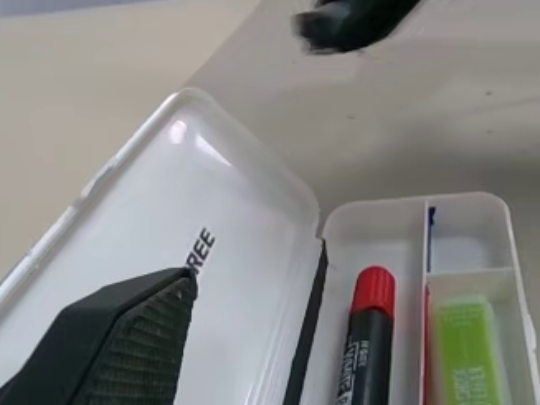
Which has more distance from the camera: the point at (x=266, y=328) or the point at (x=522, y=369)?
the point at (x=266, y=328)
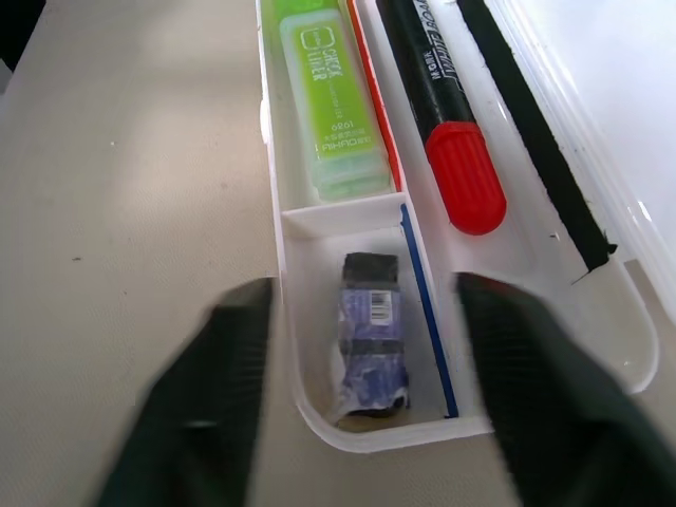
Which has more distance from the camera: the point at (x=395, y=74) or the point at (x=442, y=158)?
the point at (x=395, y=74)
